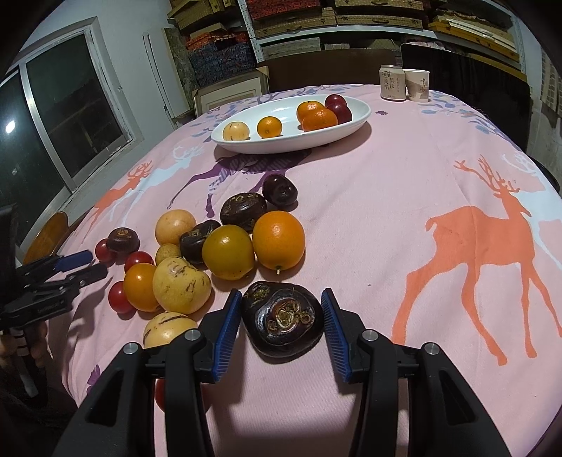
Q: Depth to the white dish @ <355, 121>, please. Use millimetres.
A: 222 millimetres
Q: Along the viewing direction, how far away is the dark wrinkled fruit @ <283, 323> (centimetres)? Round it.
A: 10 centimetres
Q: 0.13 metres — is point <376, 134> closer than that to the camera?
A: no
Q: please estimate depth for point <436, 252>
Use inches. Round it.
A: 5 inches
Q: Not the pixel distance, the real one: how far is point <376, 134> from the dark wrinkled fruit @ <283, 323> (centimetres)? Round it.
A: 29 centimetres
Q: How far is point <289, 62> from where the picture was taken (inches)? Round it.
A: 41 inches
